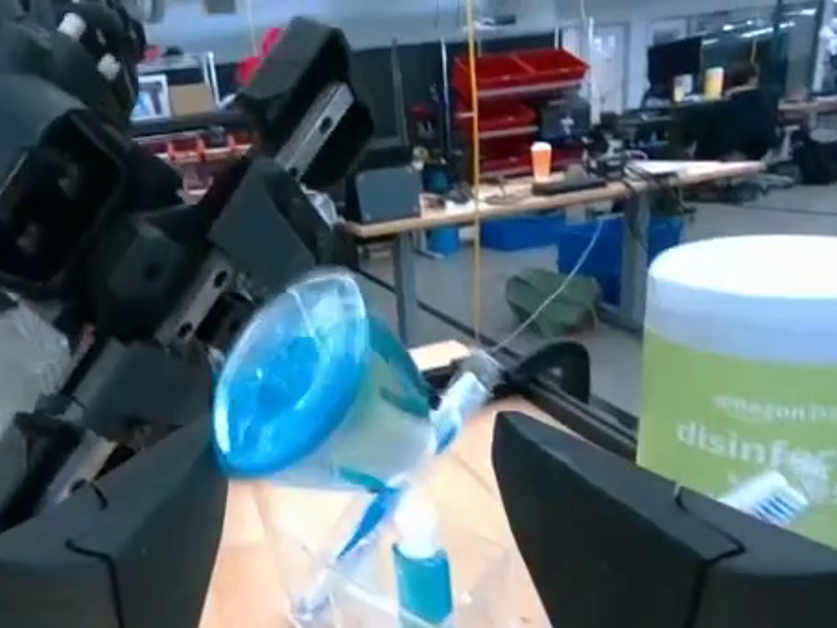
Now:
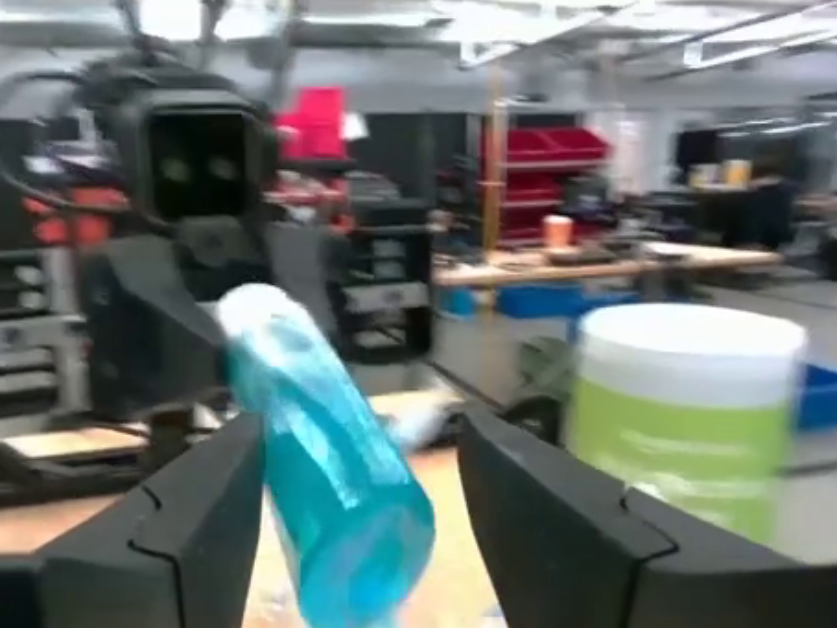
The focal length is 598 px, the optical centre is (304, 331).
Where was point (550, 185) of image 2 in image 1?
[526, 111]
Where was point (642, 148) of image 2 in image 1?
[615, 64]
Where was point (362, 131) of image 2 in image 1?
hidden
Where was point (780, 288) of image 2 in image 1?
[765, 197]
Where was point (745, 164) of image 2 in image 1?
[719, 72]
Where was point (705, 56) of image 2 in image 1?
out of view
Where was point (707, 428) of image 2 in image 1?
[821, 388]
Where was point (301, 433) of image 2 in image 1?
moved
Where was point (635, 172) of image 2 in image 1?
[610, 90]
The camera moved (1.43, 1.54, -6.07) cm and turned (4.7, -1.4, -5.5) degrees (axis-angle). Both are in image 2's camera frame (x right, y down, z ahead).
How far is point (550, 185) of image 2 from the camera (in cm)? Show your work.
Match in image 1: (526, 111)
Lens distortion: small
Corrected for the turn = (526, 111) rotated by (-4.7, 1.4, 5.5) degrees = (555, 186)
Shift in x = 555 - 550 = 5 px, too small to triangulate
Depth by eye ~ 466.3 cm
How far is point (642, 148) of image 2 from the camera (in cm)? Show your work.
Match in image 1: (615, 64)
Lens distortion: small
Corrected for the turn = (615, 64) rotated by (-4.7, 1.4, 5.5) degrees = (646, 148)
Shift in x = 646 - 642 = 4 px, too small to triangulate
Depth by eye ~ 514.7 cm
